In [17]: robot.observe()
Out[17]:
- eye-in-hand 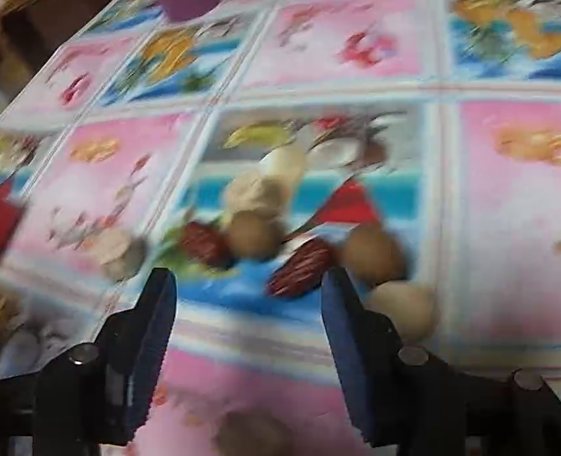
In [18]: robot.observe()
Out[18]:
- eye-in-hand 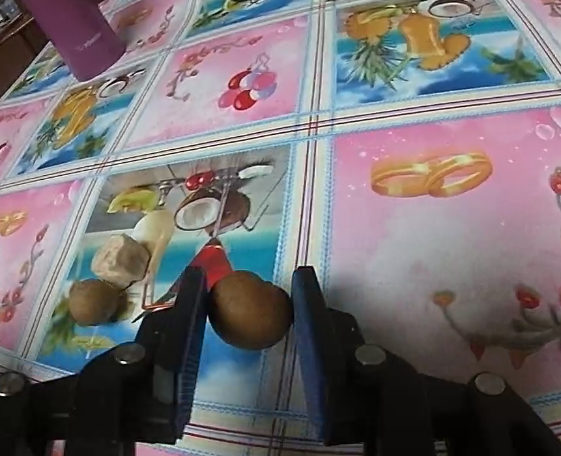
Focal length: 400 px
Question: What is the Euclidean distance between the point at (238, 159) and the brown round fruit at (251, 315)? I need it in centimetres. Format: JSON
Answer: {"value_cm": 10.9}

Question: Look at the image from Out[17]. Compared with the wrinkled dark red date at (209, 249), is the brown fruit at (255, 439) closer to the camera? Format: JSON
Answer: {"value": true}

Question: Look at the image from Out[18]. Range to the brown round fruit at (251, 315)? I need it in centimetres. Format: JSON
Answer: {"value_cm": 11.8}

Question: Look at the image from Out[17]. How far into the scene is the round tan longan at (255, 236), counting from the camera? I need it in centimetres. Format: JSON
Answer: {"value_cm": 16.4}

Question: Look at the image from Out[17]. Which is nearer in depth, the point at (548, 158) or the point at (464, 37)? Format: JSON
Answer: {"value": "point at (548, 158)"}

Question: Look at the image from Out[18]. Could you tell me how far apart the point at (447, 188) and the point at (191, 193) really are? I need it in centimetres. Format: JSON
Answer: {"value_cm": 12.4}

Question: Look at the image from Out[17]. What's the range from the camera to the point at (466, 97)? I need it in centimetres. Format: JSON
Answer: {"value_cm": 19.3}

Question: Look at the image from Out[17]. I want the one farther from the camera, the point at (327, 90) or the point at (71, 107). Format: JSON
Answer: {"value": "point at (71, 107)"}

